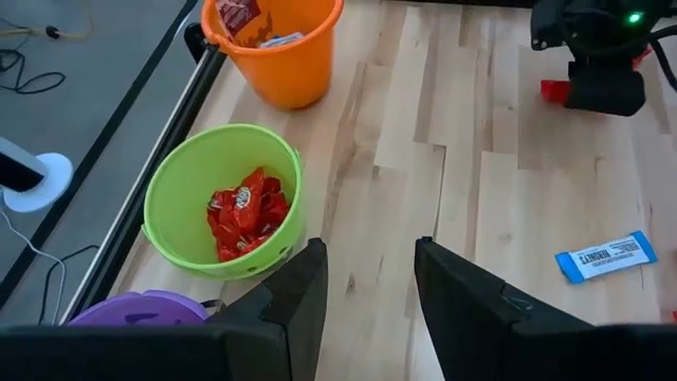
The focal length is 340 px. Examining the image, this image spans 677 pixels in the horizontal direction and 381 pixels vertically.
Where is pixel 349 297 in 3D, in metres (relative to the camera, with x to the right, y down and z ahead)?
(0.009, 0.112, 0.370)

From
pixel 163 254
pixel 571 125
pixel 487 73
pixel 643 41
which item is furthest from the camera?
pixel 487 73

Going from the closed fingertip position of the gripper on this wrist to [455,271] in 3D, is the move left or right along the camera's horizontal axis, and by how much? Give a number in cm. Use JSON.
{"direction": "right", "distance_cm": 1.7}

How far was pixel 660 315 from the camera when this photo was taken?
331mm

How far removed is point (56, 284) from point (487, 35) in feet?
5.39

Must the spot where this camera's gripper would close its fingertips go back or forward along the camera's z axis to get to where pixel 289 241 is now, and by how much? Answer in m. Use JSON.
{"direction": "forward", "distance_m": 0.199}

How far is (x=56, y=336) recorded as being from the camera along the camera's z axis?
1.39 inches

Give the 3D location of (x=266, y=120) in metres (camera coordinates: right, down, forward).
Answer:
(-0.108, -0.106, 0.490)

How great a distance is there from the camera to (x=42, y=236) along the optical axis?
1.40 metres

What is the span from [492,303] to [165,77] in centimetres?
200.0

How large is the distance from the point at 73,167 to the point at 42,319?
659mm

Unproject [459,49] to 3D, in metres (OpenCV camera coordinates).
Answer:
(0.178, -0.218, 0.513)

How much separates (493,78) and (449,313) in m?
0.48

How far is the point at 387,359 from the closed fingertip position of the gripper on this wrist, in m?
0.28

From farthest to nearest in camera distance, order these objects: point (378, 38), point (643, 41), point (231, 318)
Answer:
point (378, 38) → point (643, 41) → point (231, 318)

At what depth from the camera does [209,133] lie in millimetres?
344

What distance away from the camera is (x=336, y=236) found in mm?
402

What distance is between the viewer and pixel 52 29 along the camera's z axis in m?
1.96

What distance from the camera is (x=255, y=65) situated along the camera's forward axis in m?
0.38

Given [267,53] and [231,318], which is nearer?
[231,318]

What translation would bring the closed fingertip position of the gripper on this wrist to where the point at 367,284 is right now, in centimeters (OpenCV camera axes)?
(1.8, 7.9, 26.5)

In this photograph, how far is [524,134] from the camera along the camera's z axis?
0.44 m

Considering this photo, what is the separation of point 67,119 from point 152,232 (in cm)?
186.4

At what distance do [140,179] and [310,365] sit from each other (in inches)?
18.02

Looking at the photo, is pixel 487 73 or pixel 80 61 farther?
pixel 80 61

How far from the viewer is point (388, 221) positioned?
1.325 feet

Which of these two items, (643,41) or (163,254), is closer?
(163,254)
